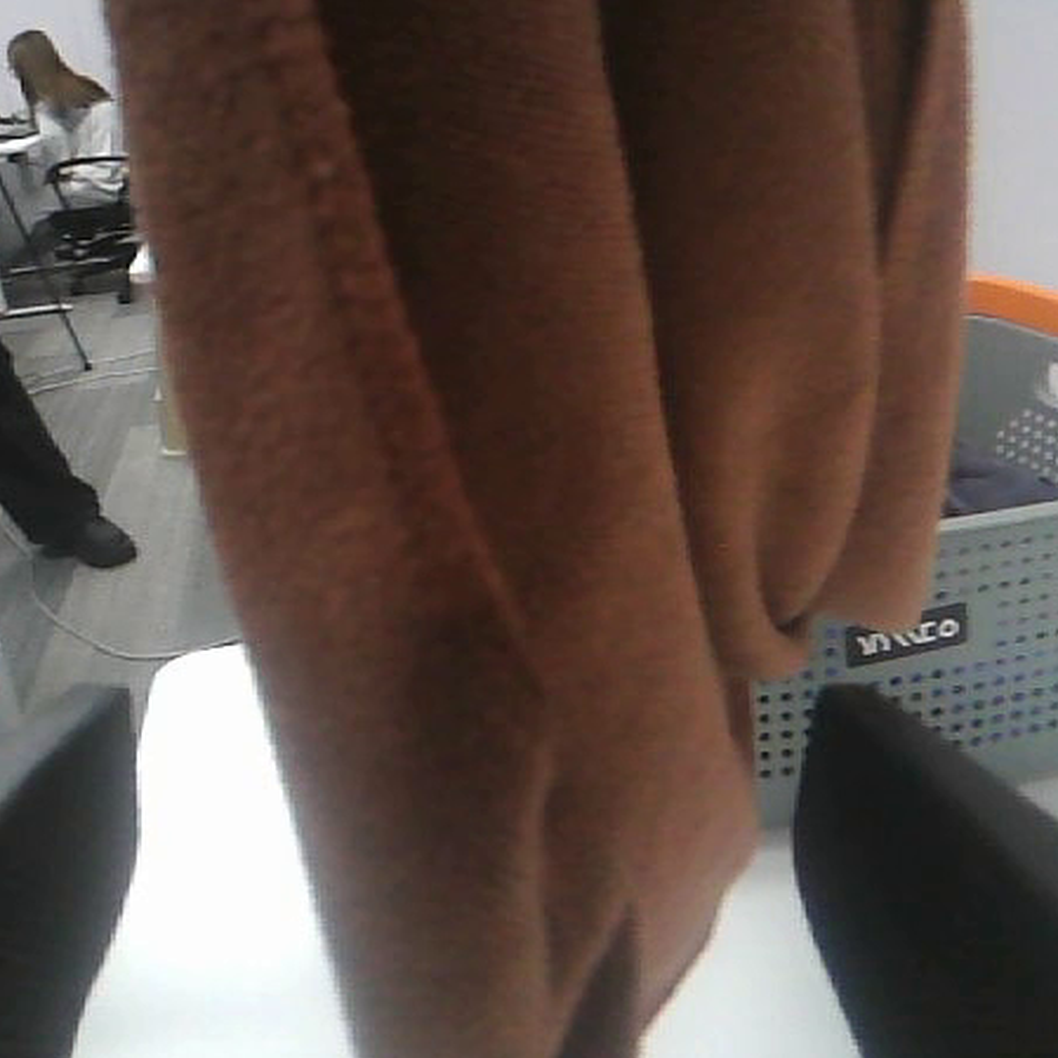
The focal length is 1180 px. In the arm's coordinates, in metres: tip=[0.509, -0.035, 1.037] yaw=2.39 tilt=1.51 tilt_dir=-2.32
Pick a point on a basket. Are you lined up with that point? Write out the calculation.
Basket: pixel (1037, 554)
Going straight down, the gripper lands: below the image
Error right in the image ≈ 0.217 m
Error up in the image ≈ 0.326 m
Image right, in the arm's axes = (cos(yaw), sin(yaw)) = (cos(2.39), sin(2.39)) = (-0.731, 0.683)
Image up, in the arm's axes = (-sin(yaw), cos(yaw)) = (-0.683, -0.731)
Move = error right · image right + error up · image up = 0.217 · (-0.731, 0.683) + 0.326 · (-0.683, -0.731) = (-0.381, -0.090) m
Goal = tip + move = (0.509, -0.035) + (-0.381, -0.090) = (0.128, -0.125) m
Distance to move = √((-0.381)² + (-0.090)²) = 0.391 m
Lined up (within 0.02 m)? 0.391 ≥ 0.02, so no
